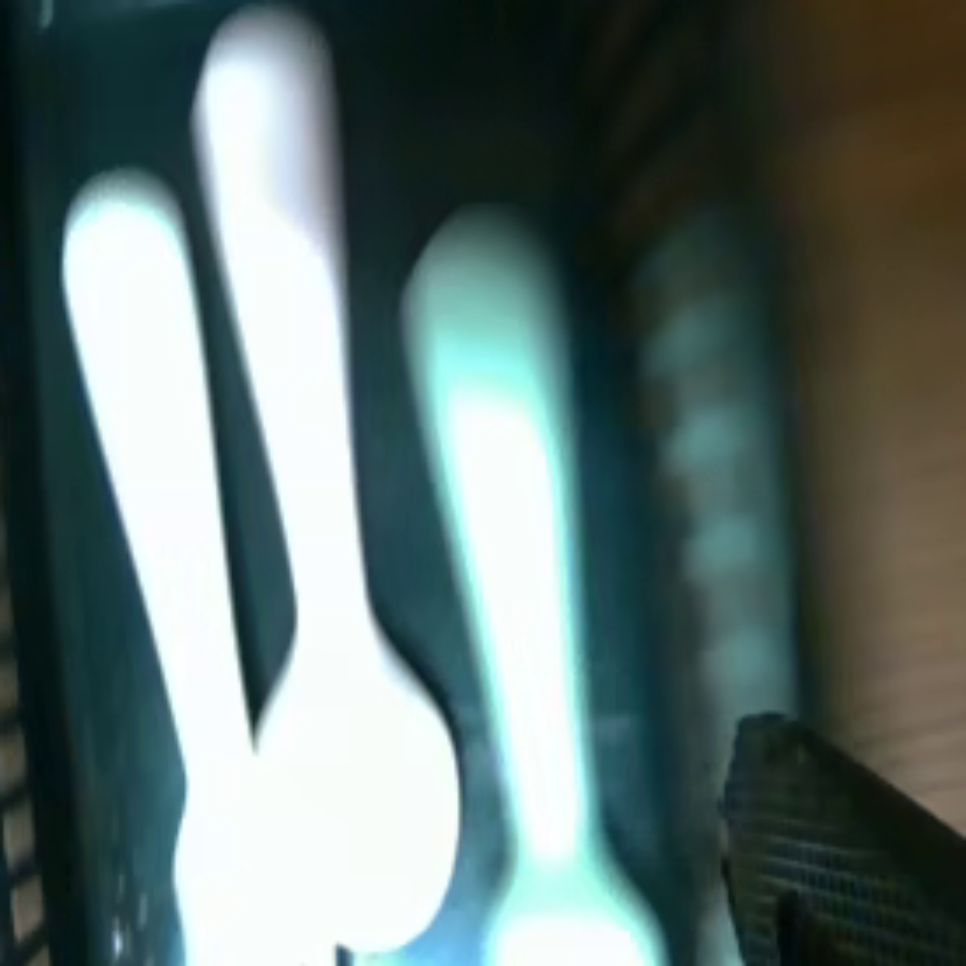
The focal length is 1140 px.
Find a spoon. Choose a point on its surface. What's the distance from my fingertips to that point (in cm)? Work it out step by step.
Where the fingertips would meet: at (337, 797), depth ≈ 9.5 cm
Spoon: at (355, 736), depth ≈ 19.3 cm
Forward = object depth − fingertip depth = 19.3 − 9.5 = 9.8 cm
Right of the fingertips ≈ 0.3 cm
Down from the fingertips ≈ 2.6 cm
Straight-line distance = √(forward² + right² + down²) = √(9.8² + 0.3² + 2.6²) = 10.1 cm
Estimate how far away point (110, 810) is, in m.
0.201
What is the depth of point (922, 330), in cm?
19.1
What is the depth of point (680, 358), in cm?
19.0
